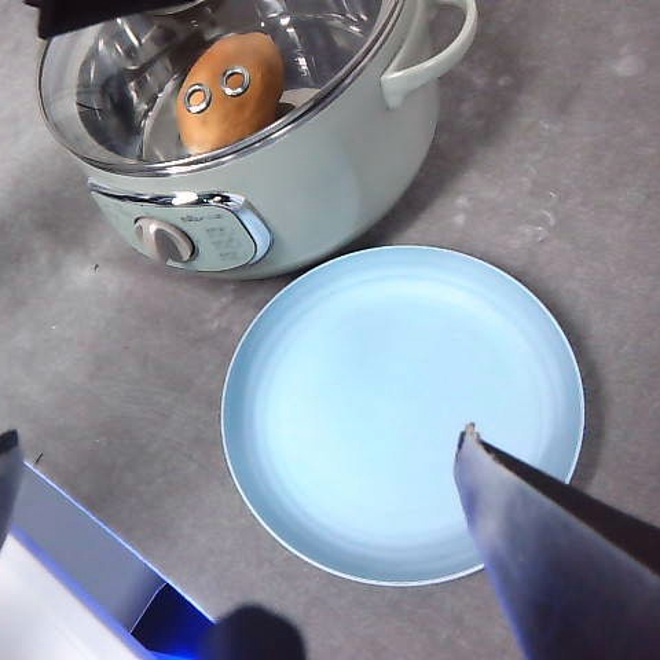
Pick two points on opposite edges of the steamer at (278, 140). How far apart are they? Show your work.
True size ≈ 23.3 cm
Edge pixels: (58, 140), (431, 140)
Size in the image = 431 − 58 = 373 px
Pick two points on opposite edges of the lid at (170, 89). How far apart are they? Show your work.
True size ≈ 21.0 cm
Edge pixels: (45, 117), (380, 43)
Size in the image = √((380 − 45)² + (117 − 43)²) = 343 px
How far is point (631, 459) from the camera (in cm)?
31.8
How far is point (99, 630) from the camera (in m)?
0.387
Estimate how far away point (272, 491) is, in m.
0.368
